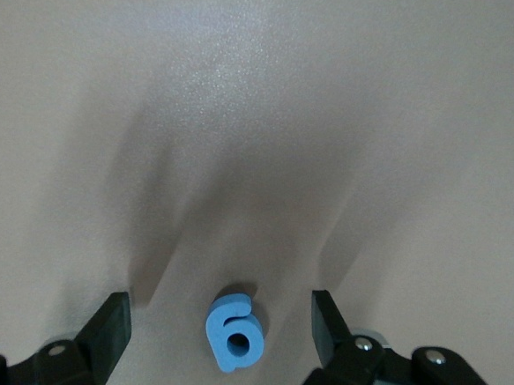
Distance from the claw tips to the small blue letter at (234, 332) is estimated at 0.8 in.
